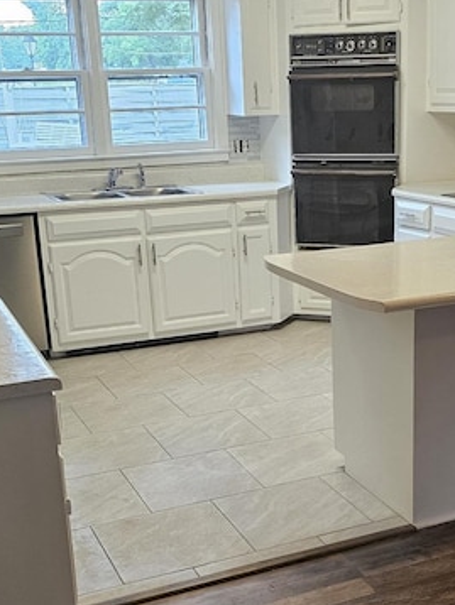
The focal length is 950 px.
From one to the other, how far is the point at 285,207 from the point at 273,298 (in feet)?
1.86

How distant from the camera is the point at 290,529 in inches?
127

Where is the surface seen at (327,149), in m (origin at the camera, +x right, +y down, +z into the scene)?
(0.60, -0.91, 5.77)

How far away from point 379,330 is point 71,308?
2.61 meters

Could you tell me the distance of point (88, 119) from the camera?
6044mm

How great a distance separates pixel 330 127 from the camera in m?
5.75

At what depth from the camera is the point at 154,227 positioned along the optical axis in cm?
558

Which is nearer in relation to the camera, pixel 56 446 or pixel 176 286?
pixel 56 446

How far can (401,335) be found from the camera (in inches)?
124

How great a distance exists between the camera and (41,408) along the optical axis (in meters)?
2.19

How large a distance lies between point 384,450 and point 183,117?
3.52 metres

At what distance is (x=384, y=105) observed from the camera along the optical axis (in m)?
5.59

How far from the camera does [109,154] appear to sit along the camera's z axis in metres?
6.09

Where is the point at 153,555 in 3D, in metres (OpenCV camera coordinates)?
(-0.25, 0.84, 3.12)

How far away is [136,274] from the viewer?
558 centimetres

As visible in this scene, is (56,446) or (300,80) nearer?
(56,446)

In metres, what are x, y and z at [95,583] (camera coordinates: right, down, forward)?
(-0.41, 0.88, 2.95)

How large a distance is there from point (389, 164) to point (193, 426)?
7.32 ft

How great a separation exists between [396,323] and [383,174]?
2632mm

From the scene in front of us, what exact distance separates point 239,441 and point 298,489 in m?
0.58
